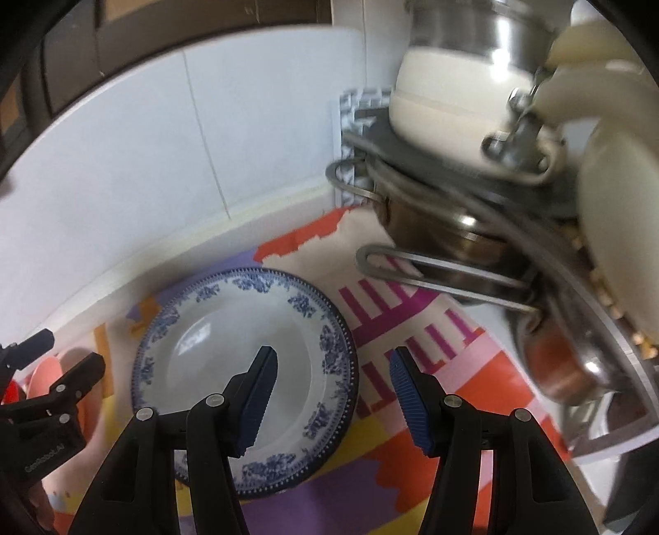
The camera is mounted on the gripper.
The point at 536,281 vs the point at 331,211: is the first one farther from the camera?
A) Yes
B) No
B) No

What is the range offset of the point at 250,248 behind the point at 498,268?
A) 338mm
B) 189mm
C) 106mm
C) 106mm

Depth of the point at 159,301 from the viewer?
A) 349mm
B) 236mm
B) 236mm

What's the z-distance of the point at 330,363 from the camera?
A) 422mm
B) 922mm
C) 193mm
C) 193mm

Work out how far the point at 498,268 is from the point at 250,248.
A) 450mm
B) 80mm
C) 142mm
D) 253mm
D) 253mm

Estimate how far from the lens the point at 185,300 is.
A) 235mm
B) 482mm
A) 235mm

